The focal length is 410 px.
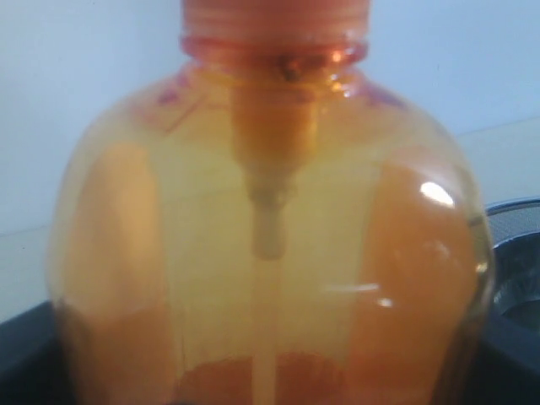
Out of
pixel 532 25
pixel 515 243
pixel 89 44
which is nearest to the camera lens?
pixel 515 243

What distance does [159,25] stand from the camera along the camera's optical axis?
0.419 m

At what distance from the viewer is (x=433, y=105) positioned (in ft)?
1.692

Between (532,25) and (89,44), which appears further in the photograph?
(532,25)

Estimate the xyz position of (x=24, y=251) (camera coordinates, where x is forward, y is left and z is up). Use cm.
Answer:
(45.7, 26.5, -7.4)

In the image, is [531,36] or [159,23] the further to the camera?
[531,36]

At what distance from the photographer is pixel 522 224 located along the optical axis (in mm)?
248

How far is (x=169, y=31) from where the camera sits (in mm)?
424

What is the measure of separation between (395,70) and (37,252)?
44.7 cm

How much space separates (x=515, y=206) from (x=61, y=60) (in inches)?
16.39

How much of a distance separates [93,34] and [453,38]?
0.389 meters

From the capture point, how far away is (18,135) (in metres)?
0.444

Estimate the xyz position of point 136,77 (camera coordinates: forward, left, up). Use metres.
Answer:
(0.439, 0.139, 0.112)

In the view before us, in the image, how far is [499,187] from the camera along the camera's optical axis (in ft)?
1.350

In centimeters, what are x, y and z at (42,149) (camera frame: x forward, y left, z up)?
(45.6, 24.5, 3.7)

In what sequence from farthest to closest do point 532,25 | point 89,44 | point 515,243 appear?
point 532,25 → point 89,44 → point 515,243

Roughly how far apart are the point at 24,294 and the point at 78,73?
0.220 meters

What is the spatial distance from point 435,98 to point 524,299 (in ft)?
1.071

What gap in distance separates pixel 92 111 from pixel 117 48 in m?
0.074

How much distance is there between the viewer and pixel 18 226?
0.492 metres

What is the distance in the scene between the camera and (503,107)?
1.749ft

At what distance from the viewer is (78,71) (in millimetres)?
426

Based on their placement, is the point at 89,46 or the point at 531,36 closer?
the point at 89,46
